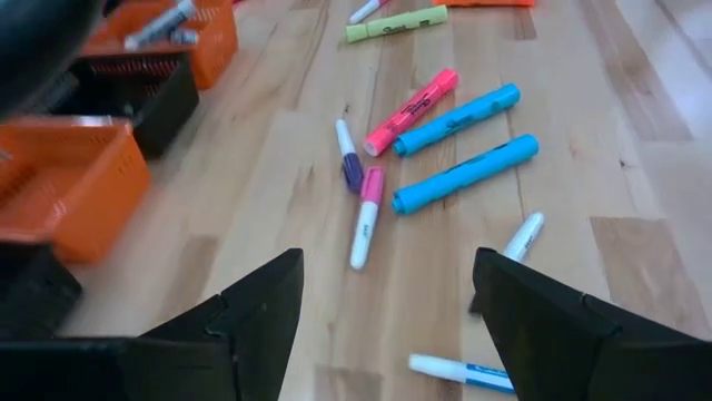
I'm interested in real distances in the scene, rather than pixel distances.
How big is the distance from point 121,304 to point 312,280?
0.14 m

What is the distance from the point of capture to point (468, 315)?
218 mm

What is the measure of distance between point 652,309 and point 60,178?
48.1 centimetres

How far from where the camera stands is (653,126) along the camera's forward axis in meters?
0.29

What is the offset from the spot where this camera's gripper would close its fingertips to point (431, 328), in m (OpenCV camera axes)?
(0.034, 0.056, 0.108)

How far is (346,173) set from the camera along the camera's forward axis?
292 mm

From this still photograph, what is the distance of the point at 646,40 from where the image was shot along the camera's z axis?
353 millimetres

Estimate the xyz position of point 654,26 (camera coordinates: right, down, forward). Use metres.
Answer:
(0.303, -0.182, 0.365)

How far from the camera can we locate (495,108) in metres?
0.31

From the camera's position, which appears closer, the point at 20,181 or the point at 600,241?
the point at 600,241

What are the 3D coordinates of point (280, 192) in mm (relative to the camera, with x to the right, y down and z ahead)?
(-64, -10, 299)

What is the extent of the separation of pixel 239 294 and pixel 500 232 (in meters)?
0.21

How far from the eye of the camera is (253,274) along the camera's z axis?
86 mm

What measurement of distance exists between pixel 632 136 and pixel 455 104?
14.3 centimetres

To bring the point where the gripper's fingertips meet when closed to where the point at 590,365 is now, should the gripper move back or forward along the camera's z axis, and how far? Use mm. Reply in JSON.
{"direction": "back", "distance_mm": 48}

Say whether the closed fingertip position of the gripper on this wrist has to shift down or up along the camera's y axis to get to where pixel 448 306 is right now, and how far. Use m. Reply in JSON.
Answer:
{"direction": "down", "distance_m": 0.045}

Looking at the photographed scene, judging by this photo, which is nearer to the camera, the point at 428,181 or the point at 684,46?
the point at 428,181

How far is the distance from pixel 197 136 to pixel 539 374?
14.28 inches

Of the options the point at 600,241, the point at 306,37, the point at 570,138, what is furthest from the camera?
the point at 306,37

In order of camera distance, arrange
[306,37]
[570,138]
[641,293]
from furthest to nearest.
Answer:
[306,37], [570,138], [641,293]

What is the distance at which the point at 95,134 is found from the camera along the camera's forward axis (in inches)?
11.89

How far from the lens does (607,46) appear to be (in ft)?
1.17

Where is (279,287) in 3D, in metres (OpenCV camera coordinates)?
(-0.018, 0.019, 0.082)

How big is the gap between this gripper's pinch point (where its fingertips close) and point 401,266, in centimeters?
13.8

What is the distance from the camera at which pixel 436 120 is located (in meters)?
0.30

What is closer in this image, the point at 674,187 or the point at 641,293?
the point at 641,293

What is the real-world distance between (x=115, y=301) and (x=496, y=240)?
27.5 cm
